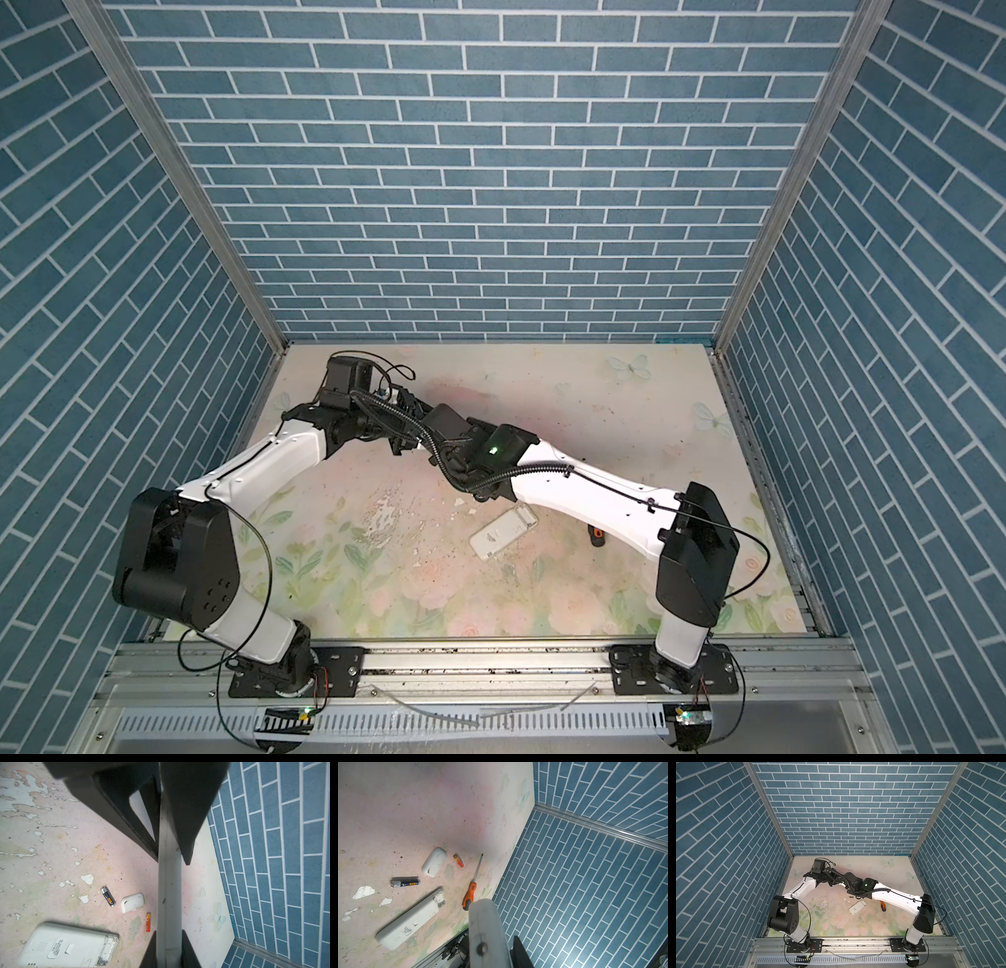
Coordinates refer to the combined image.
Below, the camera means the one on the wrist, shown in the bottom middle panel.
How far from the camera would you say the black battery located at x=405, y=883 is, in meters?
Roughly 0.196 m.
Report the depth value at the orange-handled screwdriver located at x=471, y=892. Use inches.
It's about 16.1 in away.
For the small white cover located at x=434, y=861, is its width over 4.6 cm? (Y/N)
N
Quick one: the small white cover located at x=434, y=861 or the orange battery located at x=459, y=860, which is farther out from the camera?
That's the orange battery.
